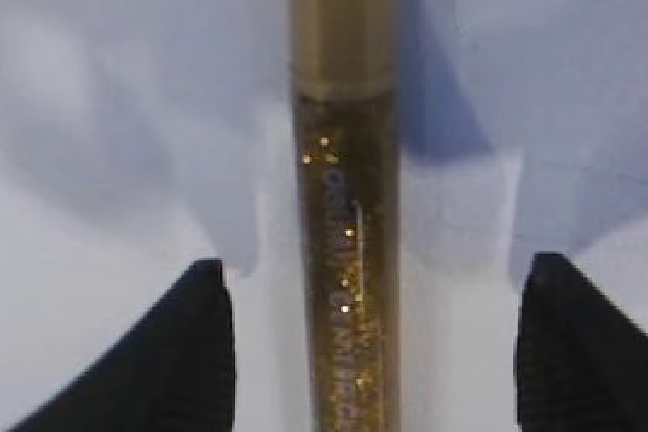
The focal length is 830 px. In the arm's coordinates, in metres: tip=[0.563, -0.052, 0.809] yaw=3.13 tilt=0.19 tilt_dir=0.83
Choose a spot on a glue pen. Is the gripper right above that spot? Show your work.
Glue pen: pixel (345, 222)
Spot straight below the gripper: (370, 279)
Offset right in the image ~ -0.004 m
Offset up in the image ~ 0.011 m
Image right, in the arm's axes = (cos(yaw), sin(yaw)) = (cos(3.13), sin(3.13)) = (-1.000, 0.012)
Image up, in the arm's axes = (-sin(yaw), cos(yaw)) = (-0.012, -1.000)
Move = offset right * image right + offset up * image up = -0.004 * (-1.000, 0.012) + 0.011 * (-0.012, -1.000) = (0.004, -0.011) m
Target = tip + move = (0.563, -0.052) + (0.004, -0.011) = (0.567, -0.063) m
Distance to move = sqrt(0.004**2 + (-0.011)**2) = 0.012 m
Lined up (within 0.02 m)? 0.012 < 0.02, so yes
